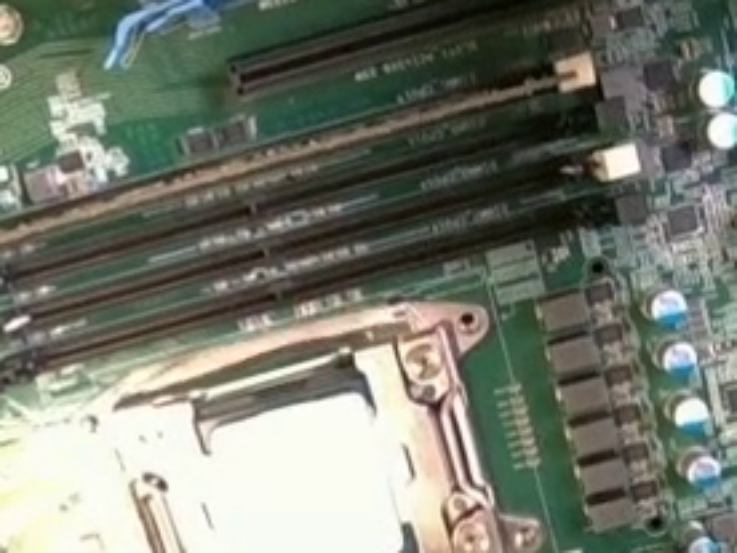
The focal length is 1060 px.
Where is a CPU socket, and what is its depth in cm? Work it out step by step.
Position in the image: (305, 482)
Edges: (133, 525), (473, 441)
Size in pixels = sqrt((473 - 133)**2 + (525 - 441)**2) = 350 px
Actual size ~ 8.5 cm
Distance = focal length * actual size / size in pixels = 1060 * 8.5 / 350 = 25.7 cm
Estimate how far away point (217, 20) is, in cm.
23.3
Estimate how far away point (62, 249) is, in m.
0.242
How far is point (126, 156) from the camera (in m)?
0.241
